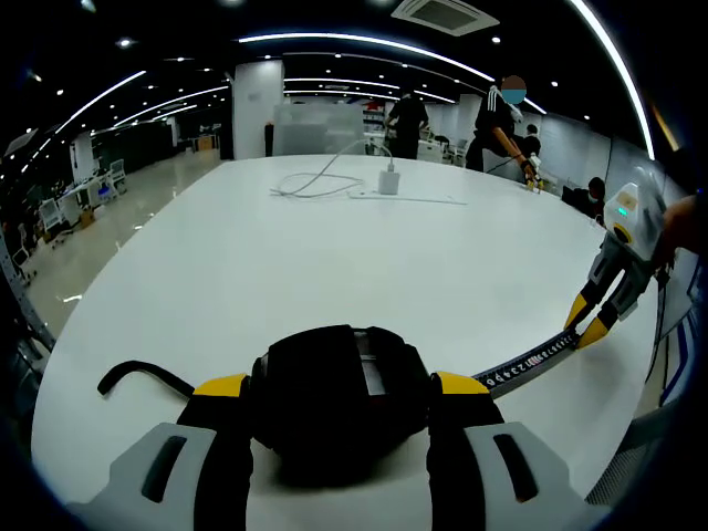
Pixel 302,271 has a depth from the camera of 9.9 inches.
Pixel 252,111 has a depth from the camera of 137.6 inches.
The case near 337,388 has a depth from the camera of 2.7 inches.
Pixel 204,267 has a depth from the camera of 9.7 inches.
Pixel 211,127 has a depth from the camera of 147.8 inches.
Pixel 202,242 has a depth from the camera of 11.5 inches.
